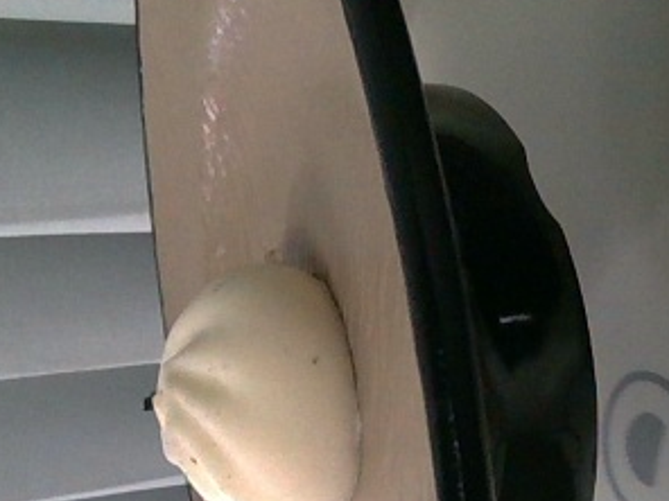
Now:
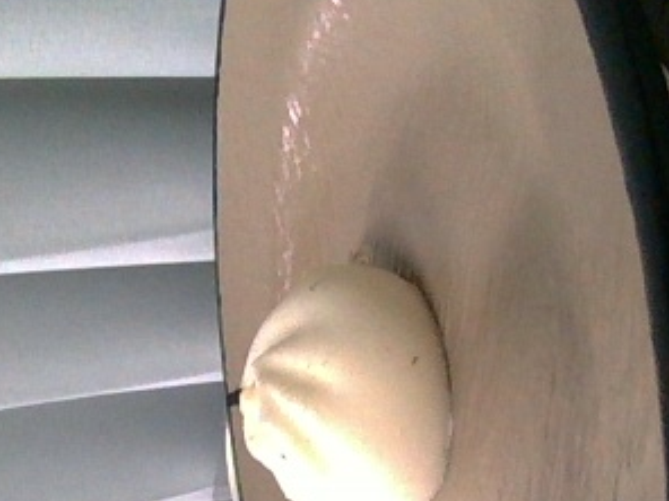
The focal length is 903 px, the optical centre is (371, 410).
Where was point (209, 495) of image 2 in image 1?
hidden
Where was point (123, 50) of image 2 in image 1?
hidden
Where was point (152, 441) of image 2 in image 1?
hidden
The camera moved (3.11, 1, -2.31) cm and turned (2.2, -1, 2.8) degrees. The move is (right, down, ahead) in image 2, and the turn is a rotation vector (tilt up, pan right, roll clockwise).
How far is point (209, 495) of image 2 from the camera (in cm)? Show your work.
In image 1: hidden, so can't triangulate
Depth by eye ≈ 67.2 cm
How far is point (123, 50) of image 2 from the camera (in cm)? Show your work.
In image 1: hidden, so can't triangulate
Depth by eye ≈ 34.6 cm
